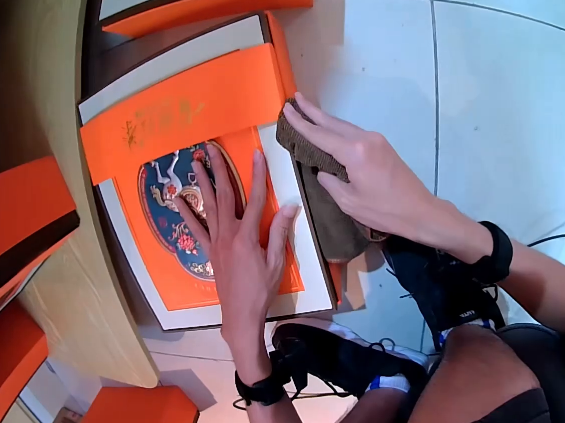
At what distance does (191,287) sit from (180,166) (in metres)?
0.16

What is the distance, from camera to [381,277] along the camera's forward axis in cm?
45.0

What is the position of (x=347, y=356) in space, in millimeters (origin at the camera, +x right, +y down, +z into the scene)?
(95, 225, 432)

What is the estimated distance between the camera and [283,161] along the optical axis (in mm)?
311

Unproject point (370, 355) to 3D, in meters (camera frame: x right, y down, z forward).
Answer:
(0.127, 0.220, 0.417)

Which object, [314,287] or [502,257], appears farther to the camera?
[314,287]

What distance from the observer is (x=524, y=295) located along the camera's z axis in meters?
0.23

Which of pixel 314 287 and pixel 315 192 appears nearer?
pixel 315 192

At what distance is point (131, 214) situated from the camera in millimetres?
363

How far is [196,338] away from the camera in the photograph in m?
0.56

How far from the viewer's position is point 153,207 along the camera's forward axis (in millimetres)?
354

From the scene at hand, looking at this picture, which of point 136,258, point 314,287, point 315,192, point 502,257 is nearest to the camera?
point 502,257

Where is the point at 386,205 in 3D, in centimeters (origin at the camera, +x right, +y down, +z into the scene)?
(8.5, -0.5, 24.2)

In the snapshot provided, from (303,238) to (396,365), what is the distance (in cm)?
25.0

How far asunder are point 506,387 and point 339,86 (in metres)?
0.38

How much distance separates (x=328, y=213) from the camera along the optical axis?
1.034 ft

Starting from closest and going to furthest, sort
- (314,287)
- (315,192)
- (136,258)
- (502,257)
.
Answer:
(502,257) → (315,192) → (314,287) → (136,258)

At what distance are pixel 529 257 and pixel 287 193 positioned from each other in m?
0.26

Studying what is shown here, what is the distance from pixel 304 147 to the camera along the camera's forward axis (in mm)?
265

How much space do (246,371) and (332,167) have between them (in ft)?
0.76

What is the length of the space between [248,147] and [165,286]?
0.723ft

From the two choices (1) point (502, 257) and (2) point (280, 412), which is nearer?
(1) point (502, 257)

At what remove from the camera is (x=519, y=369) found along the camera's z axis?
14.2 centimetres
